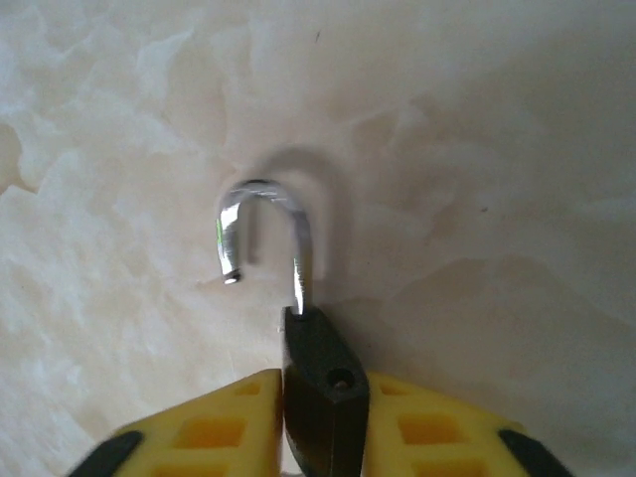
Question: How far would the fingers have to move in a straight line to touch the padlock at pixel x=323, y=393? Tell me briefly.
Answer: roughly 2.1 centimetres

